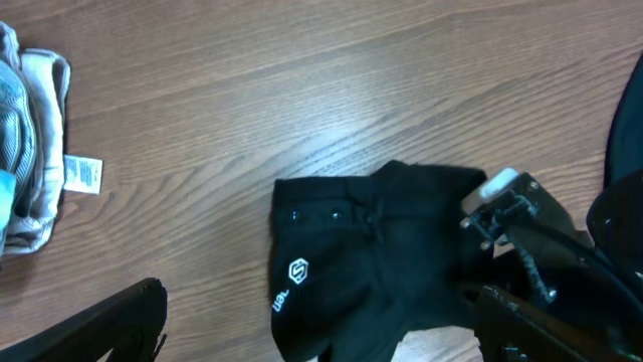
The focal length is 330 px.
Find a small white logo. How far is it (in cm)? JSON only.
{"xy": [297, 269], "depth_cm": 31.1}
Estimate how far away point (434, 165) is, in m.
0.381
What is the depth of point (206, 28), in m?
0.379
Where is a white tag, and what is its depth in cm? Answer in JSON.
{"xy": [83, 169], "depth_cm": 35.0}
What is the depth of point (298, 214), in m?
0.331
